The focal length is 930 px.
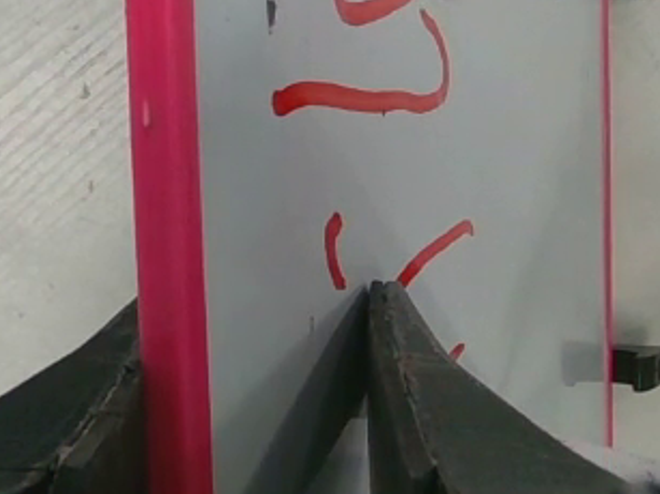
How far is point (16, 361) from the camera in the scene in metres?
0.334

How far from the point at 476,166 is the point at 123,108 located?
17.5 cm

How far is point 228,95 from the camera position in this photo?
0.347 ft

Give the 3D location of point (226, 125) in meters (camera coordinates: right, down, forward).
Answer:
(-0.012, -0.014, 0.105)

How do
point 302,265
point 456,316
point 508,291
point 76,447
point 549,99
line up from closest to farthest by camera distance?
point 76,447 < point 302,265 < point 456,316 < point 508,291 < point 549,99

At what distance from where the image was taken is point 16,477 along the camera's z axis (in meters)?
0.072

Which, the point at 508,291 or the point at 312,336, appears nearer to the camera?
the point at 312,336

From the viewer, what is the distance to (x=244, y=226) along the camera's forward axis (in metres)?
0.109

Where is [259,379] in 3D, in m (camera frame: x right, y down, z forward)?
(-0.009, 0.016, 0.114)

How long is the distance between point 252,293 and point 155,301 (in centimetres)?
1.5

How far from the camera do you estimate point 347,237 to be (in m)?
0.137

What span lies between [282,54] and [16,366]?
0.822ft

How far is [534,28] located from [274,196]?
0.143 m

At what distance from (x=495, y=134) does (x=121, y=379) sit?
12.9 cm

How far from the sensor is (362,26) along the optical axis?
0.461 feet

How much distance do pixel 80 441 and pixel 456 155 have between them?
0.385 ft

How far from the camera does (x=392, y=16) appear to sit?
0.497 feet

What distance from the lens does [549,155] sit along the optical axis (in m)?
0.255

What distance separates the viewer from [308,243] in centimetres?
12.6

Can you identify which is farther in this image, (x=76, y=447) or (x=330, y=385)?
(x=330, y=385)

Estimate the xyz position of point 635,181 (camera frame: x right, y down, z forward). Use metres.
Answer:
(0.121, -0.026, 0.370)

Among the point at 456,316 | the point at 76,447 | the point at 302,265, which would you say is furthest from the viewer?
the point at 456,316

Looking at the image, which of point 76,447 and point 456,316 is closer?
point 76,447
